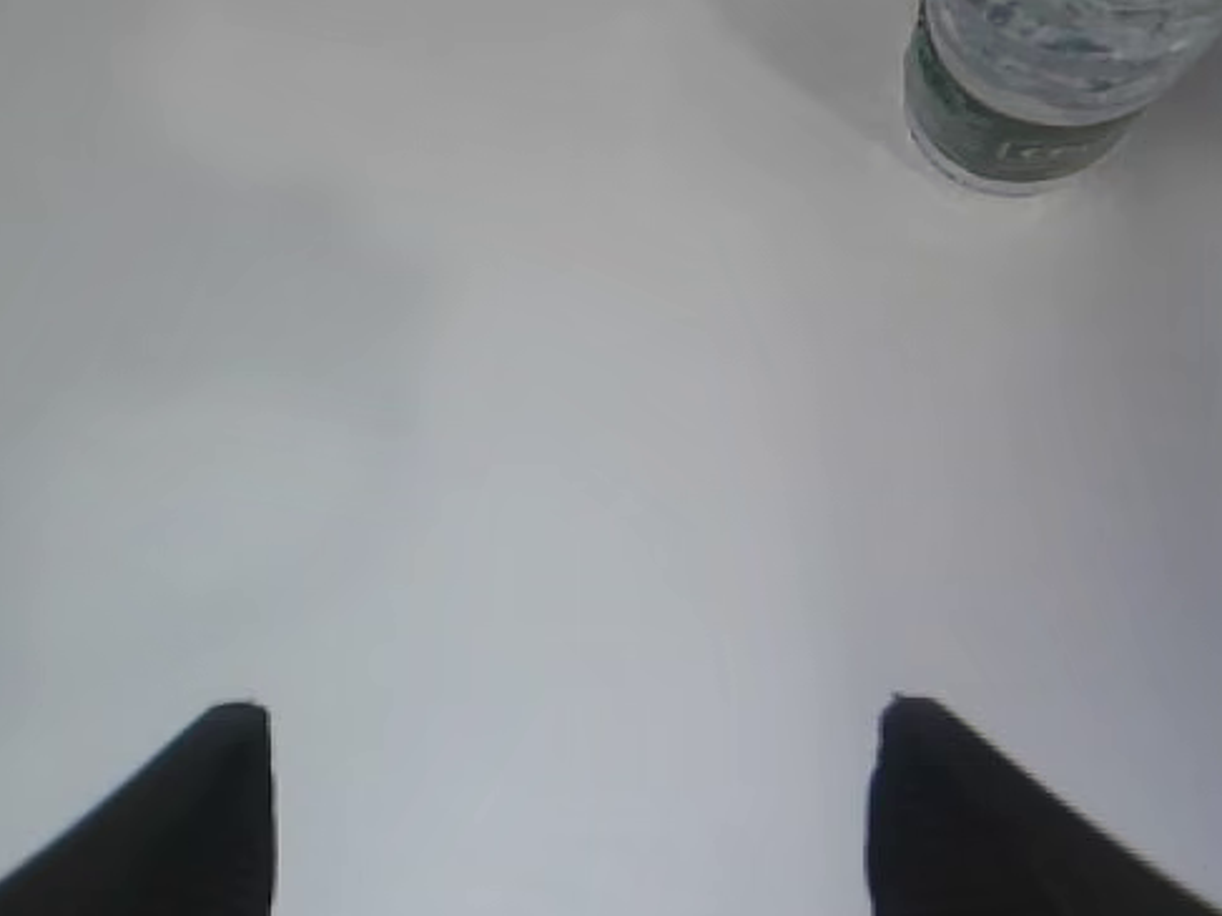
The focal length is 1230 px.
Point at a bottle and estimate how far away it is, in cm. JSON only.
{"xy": [1065, 13], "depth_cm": 22.9}
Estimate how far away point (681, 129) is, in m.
0.370
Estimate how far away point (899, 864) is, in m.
0.109
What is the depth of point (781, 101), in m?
0.364
